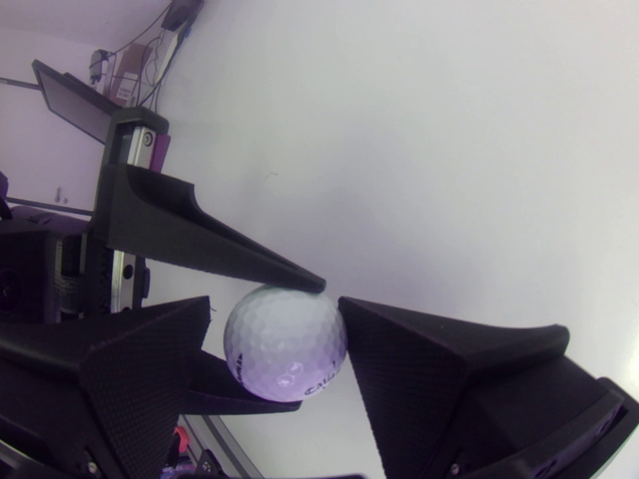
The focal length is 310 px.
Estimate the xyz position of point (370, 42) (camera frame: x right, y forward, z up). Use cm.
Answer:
(5.4, 24.2, 18.3)

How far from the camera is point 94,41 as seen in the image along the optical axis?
4.723 ft

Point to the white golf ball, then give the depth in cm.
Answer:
[284, 342], 9.1 cm

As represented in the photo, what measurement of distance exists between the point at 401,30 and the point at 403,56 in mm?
31

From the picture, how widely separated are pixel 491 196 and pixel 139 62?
2261 millimetres

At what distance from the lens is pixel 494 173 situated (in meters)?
0.170

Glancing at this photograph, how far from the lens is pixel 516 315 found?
0.152 meters

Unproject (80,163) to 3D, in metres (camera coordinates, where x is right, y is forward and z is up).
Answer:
(-1.939, 1.879, 0.618)

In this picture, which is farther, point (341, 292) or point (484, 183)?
point (341, 292)

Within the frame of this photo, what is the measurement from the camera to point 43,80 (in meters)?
0.525

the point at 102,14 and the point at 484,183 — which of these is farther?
the point at 102,14

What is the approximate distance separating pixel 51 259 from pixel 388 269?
0.671 ft

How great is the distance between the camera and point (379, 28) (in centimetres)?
23.5

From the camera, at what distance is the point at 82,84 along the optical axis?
1.884 feet

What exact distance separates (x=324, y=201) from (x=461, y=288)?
139 mm

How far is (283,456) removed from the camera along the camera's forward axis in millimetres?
260

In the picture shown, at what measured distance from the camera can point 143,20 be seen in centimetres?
109.5

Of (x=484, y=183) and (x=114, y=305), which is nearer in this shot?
(x=114, y=305)
